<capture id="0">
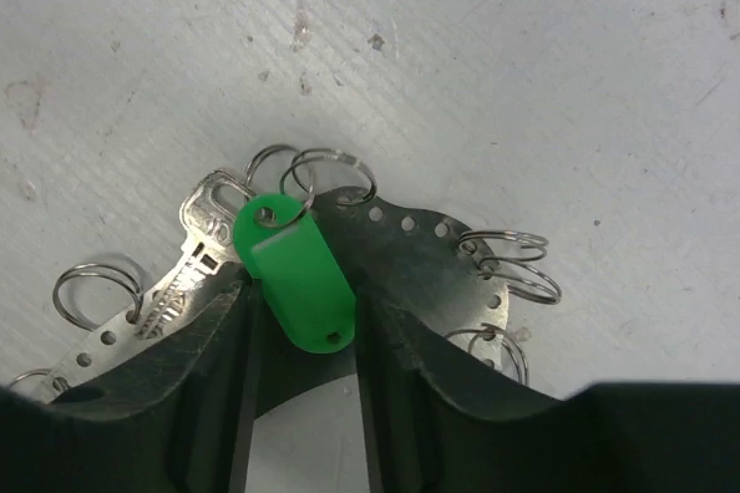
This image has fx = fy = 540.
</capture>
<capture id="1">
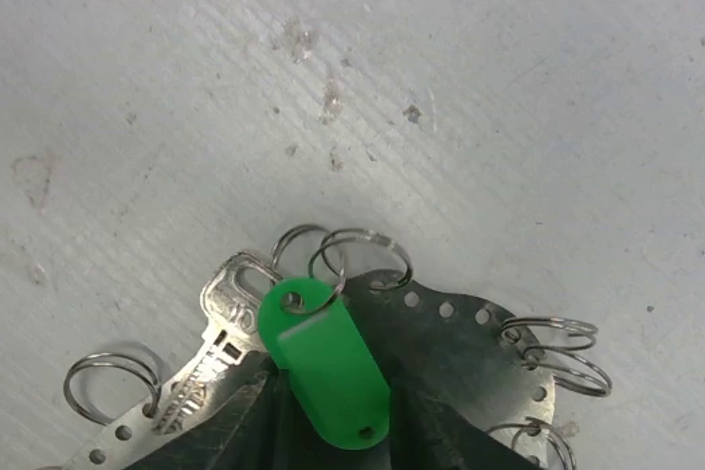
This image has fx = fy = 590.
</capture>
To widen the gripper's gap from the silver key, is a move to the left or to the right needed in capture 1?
right
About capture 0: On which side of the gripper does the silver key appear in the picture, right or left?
left
